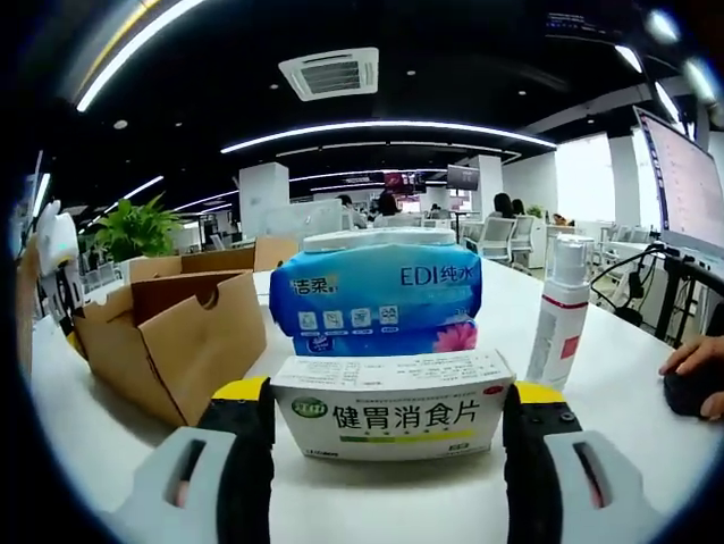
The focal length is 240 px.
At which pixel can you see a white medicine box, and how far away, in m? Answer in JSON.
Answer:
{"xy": [393, 406], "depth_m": 0.094}

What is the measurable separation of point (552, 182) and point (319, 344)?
5.501 metres

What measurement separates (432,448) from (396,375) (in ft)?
0.179

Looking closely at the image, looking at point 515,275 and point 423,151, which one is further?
point 423,151

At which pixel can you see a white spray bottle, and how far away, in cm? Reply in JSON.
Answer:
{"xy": [561, 312], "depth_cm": 10.4}

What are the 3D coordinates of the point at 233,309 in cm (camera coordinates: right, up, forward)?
(-12.2, -3.4, 20.0)

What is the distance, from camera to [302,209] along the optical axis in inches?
44.96

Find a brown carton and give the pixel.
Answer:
[169,328]

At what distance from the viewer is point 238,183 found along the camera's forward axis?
4.756 meters

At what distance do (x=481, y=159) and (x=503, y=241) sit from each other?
3214mm

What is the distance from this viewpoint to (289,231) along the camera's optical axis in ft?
3.730

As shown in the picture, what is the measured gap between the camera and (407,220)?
8.524 ft

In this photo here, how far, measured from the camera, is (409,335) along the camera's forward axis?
15.5cm

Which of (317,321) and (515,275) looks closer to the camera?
(317,321)

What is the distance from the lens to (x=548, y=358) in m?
0.112

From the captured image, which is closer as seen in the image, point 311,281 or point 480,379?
point 480,379

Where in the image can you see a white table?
(623, 396)

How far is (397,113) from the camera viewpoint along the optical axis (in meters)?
3.036

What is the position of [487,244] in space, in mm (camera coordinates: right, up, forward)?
(1450, 324, 2501)

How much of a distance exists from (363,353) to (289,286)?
68 millimetres

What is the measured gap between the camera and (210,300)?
0.566ft
